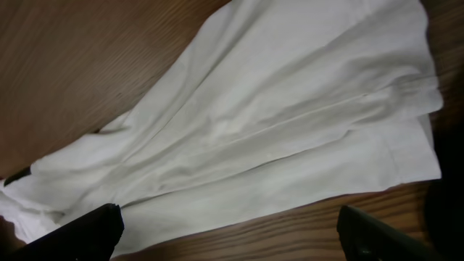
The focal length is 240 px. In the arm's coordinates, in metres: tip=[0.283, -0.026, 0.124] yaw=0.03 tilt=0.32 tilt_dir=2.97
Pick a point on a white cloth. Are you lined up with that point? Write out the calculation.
White cloth: at (272, 127)
Where the gripper would land: (274, 122)
Error right in the image ≈ -0.001 m
Error up in the image ≈ -0.005 m
Image right, in the arm's axes = (cos(yaw), sin(yaw)) = (cos(0.03), sin(0.03)) = (1.000, 0.030)
Image up, in the arm's axes = (-sin(yaw), cos(yaw)) = (-0.030, 1.000)
Move = error right · image right + error up · image up = -0.001 · (1.000, 0.030) + (-0.005) · (-0.030, 1.000) = (-0.001, -0.005) m
Target = tip + move = (0.283, -0.026) + (-0.001, -0.005) = (0.282, -0.031) m
Length of the move = √((-0.001)² + (-0.005)²) = 0.005 m
Lined up (within 0.02 m)? 0.005 < 0.02, so yes
